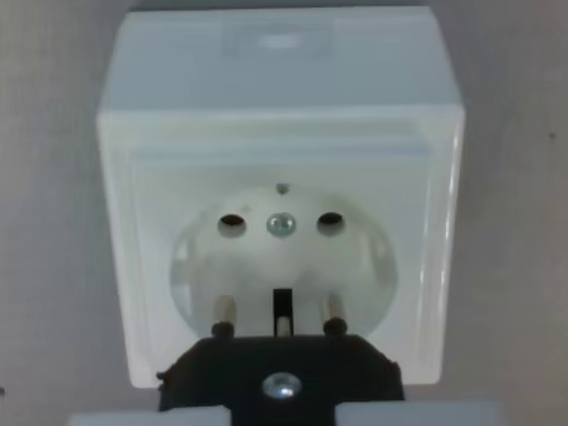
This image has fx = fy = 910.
What's the camera depth reading for pixel <166, 238>? Roughly is fine. -> 16 centimetres
For this image, determine the depth of pixel <6, 315>. Roughly is fine. -> 23 centimetres
Tell me how far into the scene pixel <223, 63> sits, measured from the camera. Roughly is fine. -> 16 centimetres
Depth-wise, which is further back, pixel <324, 205> or pixel <116, 336>? -> Pixel <116, 336>
